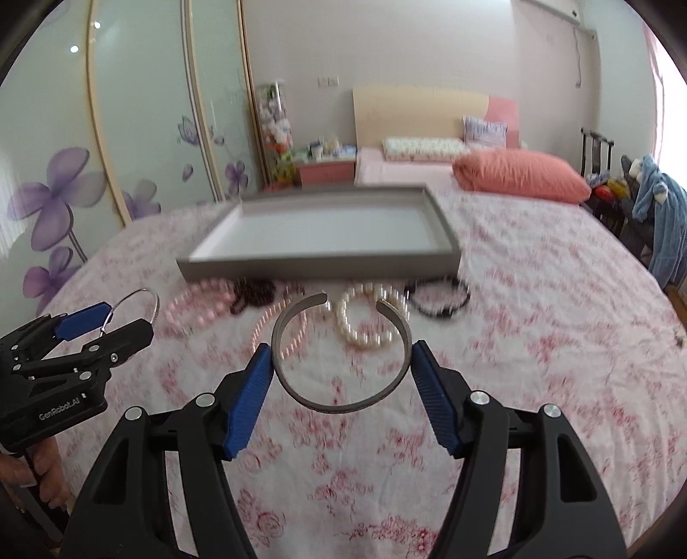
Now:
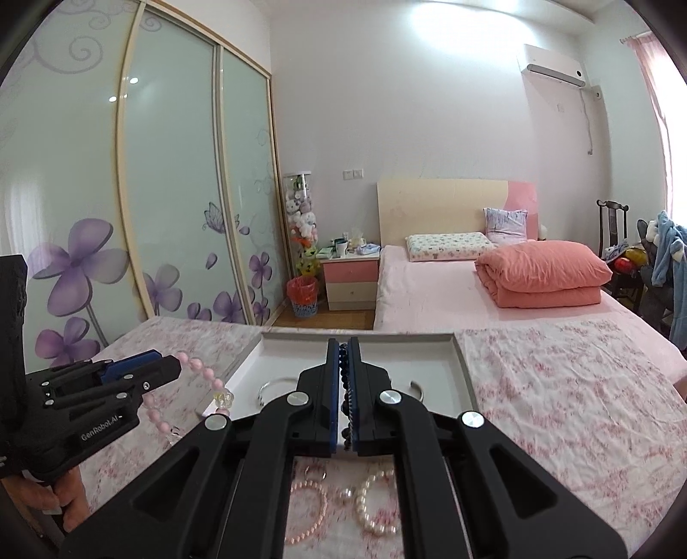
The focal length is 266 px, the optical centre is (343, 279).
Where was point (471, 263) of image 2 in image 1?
[448, 166]
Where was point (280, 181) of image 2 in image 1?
[253, 93]
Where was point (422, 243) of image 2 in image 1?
[399, 145]
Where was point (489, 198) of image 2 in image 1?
[469, 109]
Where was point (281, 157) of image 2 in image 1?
[253, 69]
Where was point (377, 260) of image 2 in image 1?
[353, 163]
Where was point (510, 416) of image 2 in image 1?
[486, 253]
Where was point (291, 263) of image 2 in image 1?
[267, 171]
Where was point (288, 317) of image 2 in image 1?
hidden
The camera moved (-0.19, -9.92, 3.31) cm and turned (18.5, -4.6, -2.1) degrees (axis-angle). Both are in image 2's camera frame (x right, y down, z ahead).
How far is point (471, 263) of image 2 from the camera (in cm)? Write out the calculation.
Same point in image 1: (448, 166)
Lens distortion: too large to triangulate
Depth by eye ≈ 165.1 cm
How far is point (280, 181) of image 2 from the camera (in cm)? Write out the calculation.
Same point in image 1: (253, 93)
Lens distortion: too large to triangulate
Depth by eye ≈ 229.3 cm
